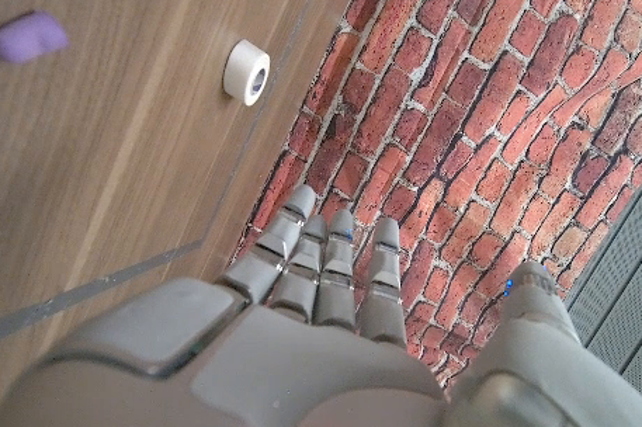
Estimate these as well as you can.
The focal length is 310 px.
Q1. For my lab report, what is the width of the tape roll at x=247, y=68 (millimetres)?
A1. 44 millimetres.

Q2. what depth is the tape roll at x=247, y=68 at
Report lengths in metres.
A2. 0.312 metres.

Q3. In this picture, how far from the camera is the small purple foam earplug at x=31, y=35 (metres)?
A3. 0.130 metres.

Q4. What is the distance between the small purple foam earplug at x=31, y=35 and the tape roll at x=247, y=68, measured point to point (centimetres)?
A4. 20.4 centimetres.

